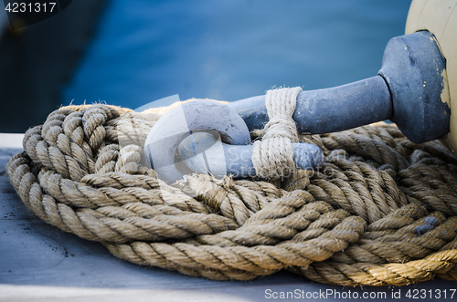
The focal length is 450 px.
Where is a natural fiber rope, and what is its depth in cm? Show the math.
Position in the image: (277, 136)
Opposite edges: (270, 179), (285, 88)
Size in pixels = sqrt((285 - 270)**2 + (179 - 88)**2) = 92 px
Real size ~ 11.0 cm
Distance from the camera = focal length * real size / size in pixels = 450 * 11.0 / 92 = 53.8 cm
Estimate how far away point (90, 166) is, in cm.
53.7
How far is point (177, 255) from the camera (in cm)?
44.1
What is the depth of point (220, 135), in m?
0.551
